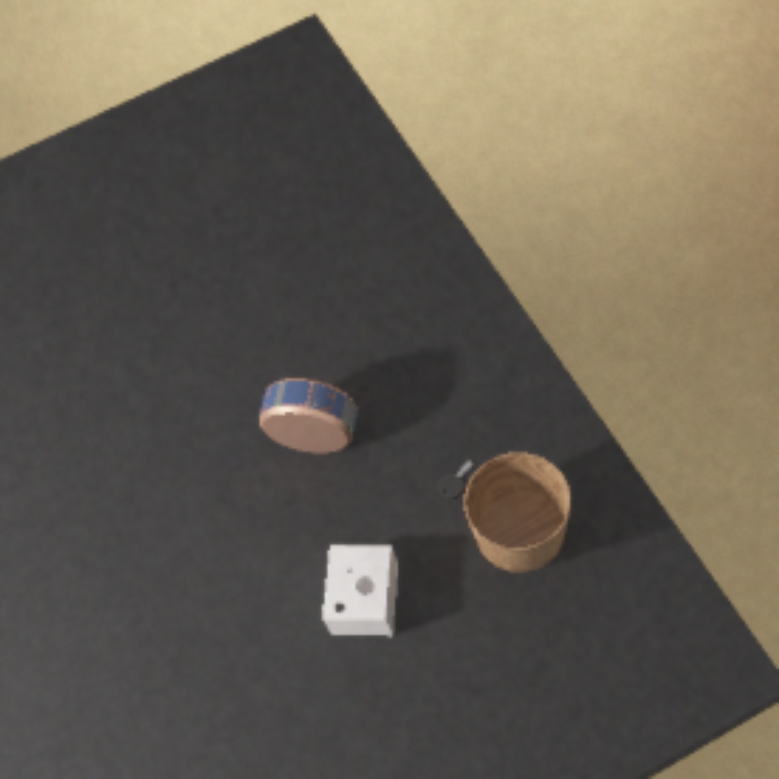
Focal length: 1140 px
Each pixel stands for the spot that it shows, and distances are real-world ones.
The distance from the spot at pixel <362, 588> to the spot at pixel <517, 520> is 153 mm.
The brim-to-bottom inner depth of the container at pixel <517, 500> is 63 mm.
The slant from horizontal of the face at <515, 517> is 0 deg.
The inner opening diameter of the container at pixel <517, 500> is 86 mm.
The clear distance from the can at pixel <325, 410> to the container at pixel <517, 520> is 126 mm.
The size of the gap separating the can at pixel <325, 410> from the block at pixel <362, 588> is 105 mm.
